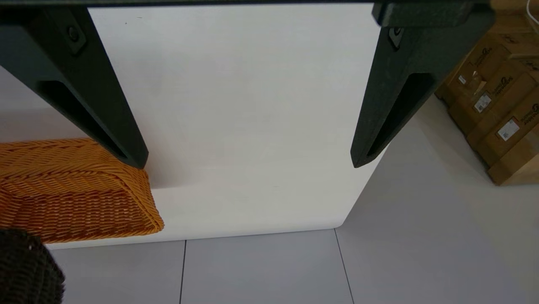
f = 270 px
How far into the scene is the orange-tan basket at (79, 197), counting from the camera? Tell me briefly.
I'd say 47.9 centimeters.
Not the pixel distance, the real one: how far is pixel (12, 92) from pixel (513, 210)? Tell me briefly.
Roughly 113.0 centimeters.
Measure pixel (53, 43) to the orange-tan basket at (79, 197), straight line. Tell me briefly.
~51.0 centimeters
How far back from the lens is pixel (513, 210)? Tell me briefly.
That's 76.4 centimeters.
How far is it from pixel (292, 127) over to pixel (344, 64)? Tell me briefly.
The distance is about 12.0 centimeters.
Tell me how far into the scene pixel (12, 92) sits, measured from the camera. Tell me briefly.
Roughly 33.2 centimeters.
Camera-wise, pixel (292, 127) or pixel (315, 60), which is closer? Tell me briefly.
Pixel (315, 60) is nearer the lens.
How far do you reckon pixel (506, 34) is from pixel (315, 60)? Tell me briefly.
About 98.0 centimeters, straight-line.
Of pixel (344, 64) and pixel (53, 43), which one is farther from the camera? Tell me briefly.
Farther: pixel (344, 64)
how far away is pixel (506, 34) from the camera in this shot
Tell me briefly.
It's 90.5 centimeters away.
